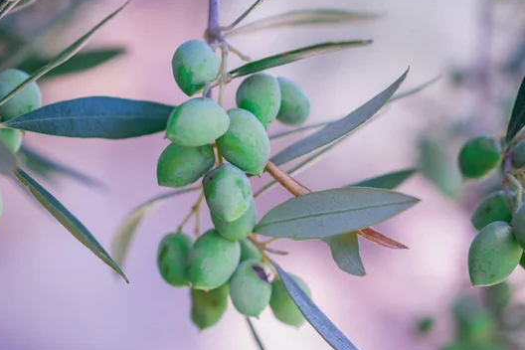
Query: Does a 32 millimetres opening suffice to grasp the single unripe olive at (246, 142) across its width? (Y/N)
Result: Y
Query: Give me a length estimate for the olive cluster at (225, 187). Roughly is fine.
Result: 85 millimetres
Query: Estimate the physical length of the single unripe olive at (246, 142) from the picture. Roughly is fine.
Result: 21 millimetres
